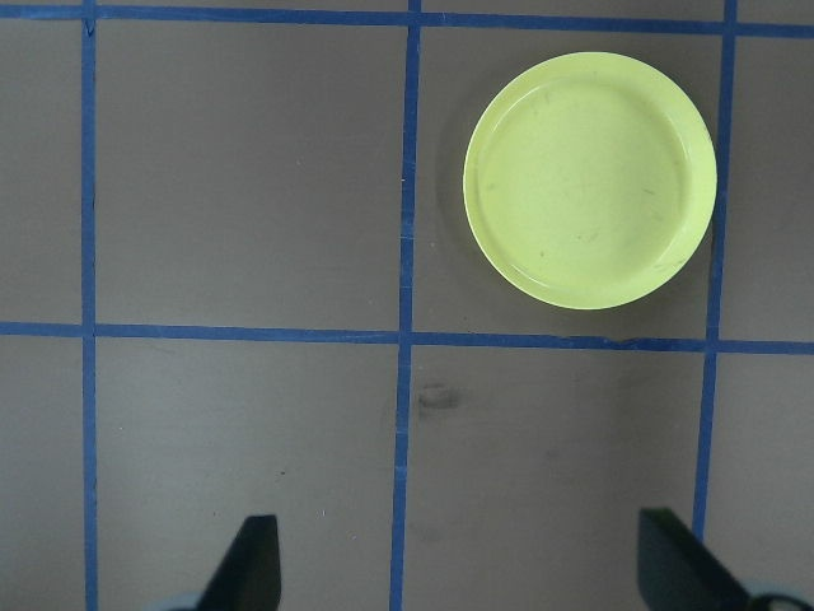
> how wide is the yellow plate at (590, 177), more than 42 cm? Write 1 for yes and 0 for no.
0
